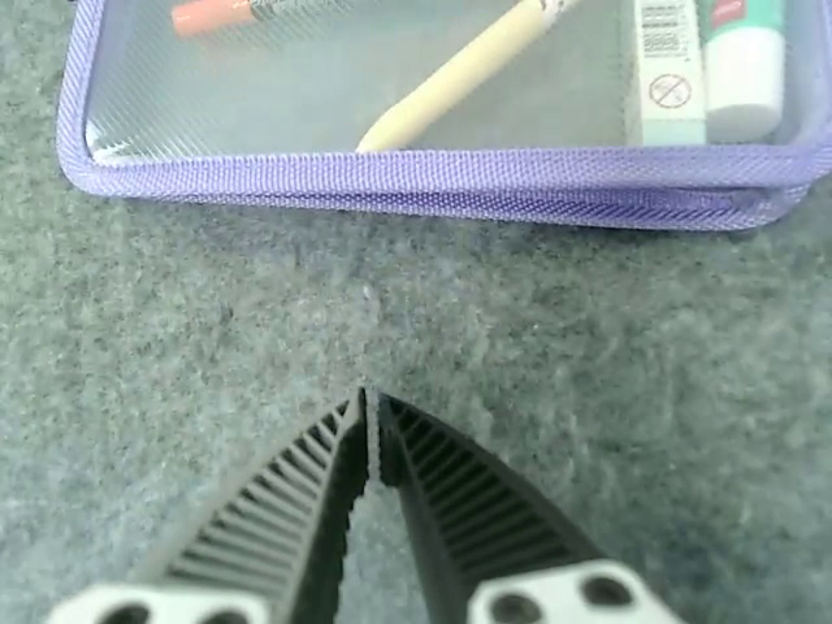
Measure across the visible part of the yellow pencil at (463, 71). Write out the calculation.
Real size ≈ 1.1 cm
Edge pixels: (453, 57), (476, 87)
Apparent size = √((476 − 453)² + (87 − 57)²) = 38 px
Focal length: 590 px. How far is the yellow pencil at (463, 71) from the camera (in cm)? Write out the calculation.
Distance = focal length × real size ÷ apparent size = 590 × 1.1 ÷ 38 = 17.1 cm
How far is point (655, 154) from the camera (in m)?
0.138
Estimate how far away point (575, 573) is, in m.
0.077
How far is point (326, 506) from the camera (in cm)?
9.6
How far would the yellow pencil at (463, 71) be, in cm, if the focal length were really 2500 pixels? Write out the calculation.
Distance = focal length × real size ÷ apparent size = 2500 × 1.1 ÷ 38 = 72.4 cm
